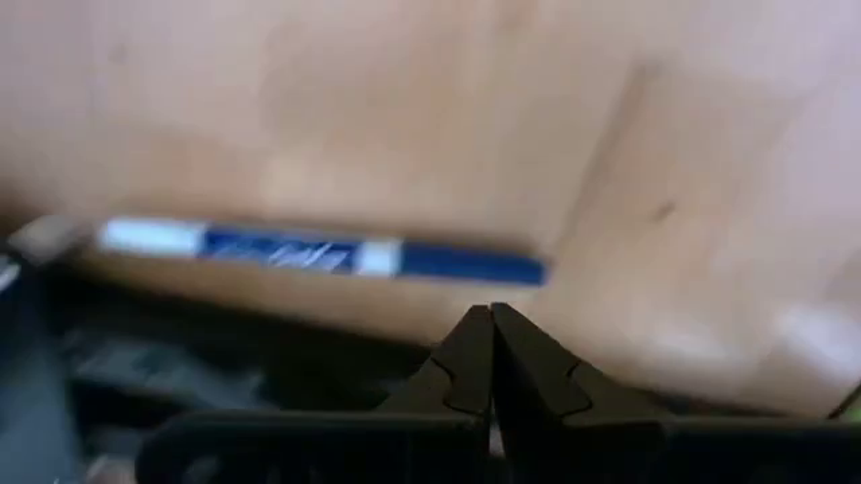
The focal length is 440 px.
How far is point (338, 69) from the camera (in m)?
0.111
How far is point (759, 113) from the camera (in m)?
0.118
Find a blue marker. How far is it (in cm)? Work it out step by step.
Pixel: (163, 237)
Opposite edges: (99, 232), (543, 271)
Apparent size = sqrt((543 - 99)**2 + (271 - 232)**2) = 446 px
Real size ~ 13.4 cm
Distance from the camera = focal length * real size / apparent size = 440 * 13.4 / 446 = 13.2 cm
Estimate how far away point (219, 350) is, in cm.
13.8
